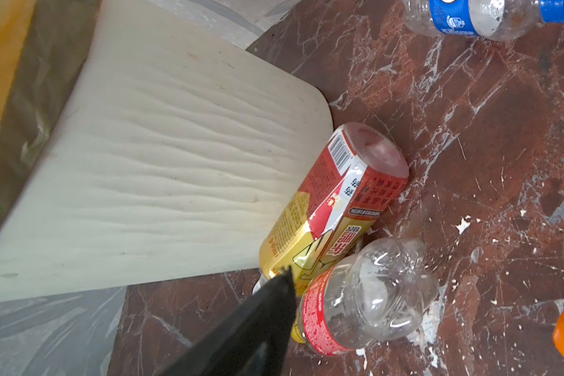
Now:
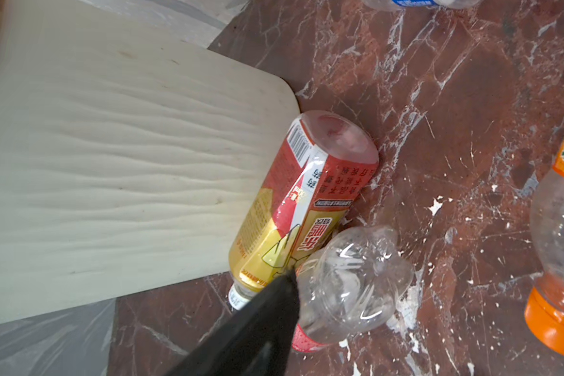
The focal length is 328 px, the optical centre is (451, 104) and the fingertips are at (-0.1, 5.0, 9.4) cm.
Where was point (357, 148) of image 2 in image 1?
[390, 161]
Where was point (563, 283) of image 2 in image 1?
out of view
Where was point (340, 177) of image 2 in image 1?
[375, 188]
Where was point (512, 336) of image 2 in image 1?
[533, 359]
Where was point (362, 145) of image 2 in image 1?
[394, 159]
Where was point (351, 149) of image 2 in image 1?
[385, 162]
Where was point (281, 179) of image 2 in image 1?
[319, 184]
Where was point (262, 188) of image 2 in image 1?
[298, 191]
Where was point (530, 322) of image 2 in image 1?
[559, 345]
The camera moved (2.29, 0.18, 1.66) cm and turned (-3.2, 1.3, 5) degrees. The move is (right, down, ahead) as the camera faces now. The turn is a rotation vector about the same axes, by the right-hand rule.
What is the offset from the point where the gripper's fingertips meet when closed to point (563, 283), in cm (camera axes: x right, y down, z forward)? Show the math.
Same point in image 1: out of view, so can't triangulate
Estimated depth ≈ 15.1 cm
Right of the camera ≈ 5.2 cm
Down from the camera ≈ 7.7 cm
From the fingertips = (right, down, depth) - fingertips = (5.2, 7.7, 15.1) - (-0.1, 5.0, 9.4) = (5.3, 2.7, 5.7) cm
Between the fingers? no
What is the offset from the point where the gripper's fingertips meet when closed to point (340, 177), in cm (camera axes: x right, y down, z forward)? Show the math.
Same point in image 1: (375, 188)
Lens distortion: small
With the camera's turn undone = (375, 188) rotated by (3.2, -1.3, -5) degrees = (375, 176)
Shift in x = 375 - 340 = 35 px
Pixels from centre = 375 - 451 = -76 px
Depth = (focal length × move right - pixels from centre × move ahead) / shift = (328 × 2.29 - (-76) × 1.66) / 35 = (751.12 - (-126.16)) / 35 = 877.28 / 35 = 25.1 cm
Right of the camera ≈ -8.5 cm
Down from the camera ≈ 5.3 cm
From the fingertips = (right, down, depth) - fingertips = (-8.5, 5.3, 25.1) - (-0.1, 5.0, 9.4) = (-8.4, 0.3, 15.7) cm
Between the fingers? no
